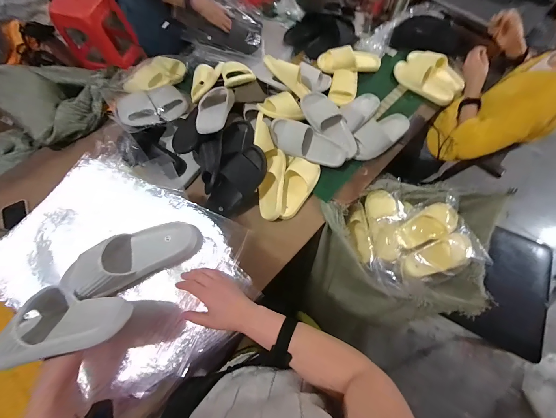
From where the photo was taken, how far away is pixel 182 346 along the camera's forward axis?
474 mm

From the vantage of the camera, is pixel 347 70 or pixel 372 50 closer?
pixel 347 70

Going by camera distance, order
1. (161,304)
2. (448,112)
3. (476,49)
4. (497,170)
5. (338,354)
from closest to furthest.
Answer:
(338,354)
(161,304)
(476,49)
(448,112)
(497,170)

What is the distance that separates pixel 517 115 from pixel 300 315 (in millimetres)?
929

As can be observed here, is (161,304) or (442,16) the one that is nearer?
(161,304)

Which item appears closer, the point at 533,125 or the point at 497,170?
the point at 533,125

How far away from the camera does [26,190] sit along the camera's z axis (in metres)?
0.888

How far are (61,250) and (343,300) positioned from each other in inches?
35.22

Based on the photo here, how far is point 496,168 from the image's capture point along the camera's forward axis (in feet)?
5.688

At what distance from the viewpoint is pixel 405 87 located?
1061mm

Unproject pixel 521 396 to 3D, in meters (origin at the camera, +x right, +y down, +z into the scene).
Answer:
(1.173, 0.904, 1.221)

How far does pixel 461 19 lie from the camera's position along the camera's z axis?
113.3 cm

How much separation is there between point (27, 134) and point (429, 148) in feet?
5.575

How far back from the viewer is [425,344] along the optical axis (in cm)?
138.3

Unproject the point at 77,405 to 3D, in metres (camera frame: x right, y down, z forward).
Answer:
(-0.317, 0.310, 0.399)

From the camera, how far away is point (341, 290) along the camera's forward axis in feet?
3.288

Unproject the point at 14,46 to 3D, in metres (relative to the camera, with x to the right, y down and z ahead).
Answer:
(-1.506, -0.927, 1.447)

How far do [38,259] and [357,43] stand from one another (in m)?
1.343

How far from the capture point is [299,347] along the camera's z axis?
0.455 m

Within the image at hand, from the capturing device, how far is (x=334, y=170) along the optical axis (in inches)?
35.46

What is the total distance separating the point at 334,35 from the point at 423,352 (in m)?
1.671

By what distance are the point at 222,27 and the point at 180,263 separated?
0.966 m

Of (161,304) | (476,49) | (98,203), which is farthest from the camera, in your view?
(476,49)
